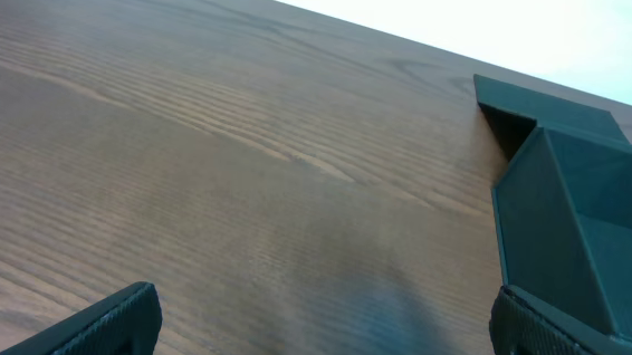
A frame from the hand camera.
From where the camera is, is the spot at (629, 154) the more distant one compared to the spot at (180, 318)? -> Yes
Where along the depth axis is the spot at (315, 248), counting from the camera? -> 27 cm
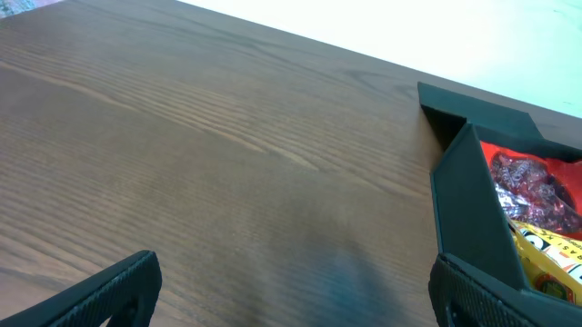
From where the camera is, is the spot at (511, 292) the more distant one compared to the spot at (103, 189)? -> No
Where along the depth axis is the spot at (433, 21), counting from the camera? -> 51 cm
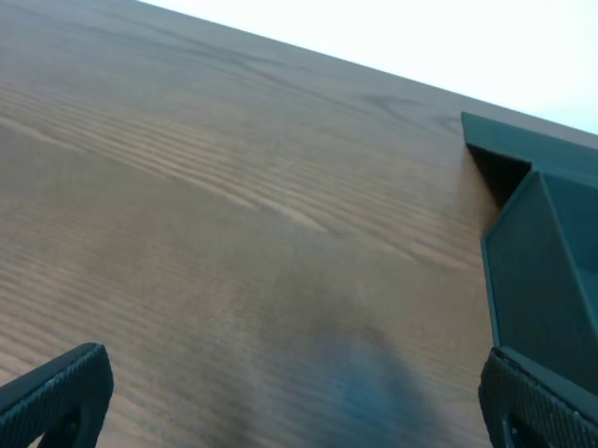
From where the camera is, is the spot at (256, 247) the more distant one compared to the spot at (170, 342)? -> Yes
Where along the depth axis is the spot at (562, 64), counting from the camera? -> 52 cm
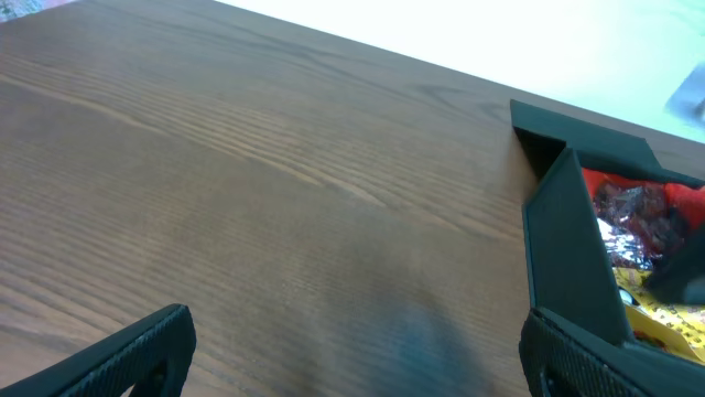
From where the camera is, is the spot at (595, 281) the more distant one compared to the spot at (132, 247)? -> No
Where along the depth axis is the spot at (166, 79), counting from the camera? -> 41 cm
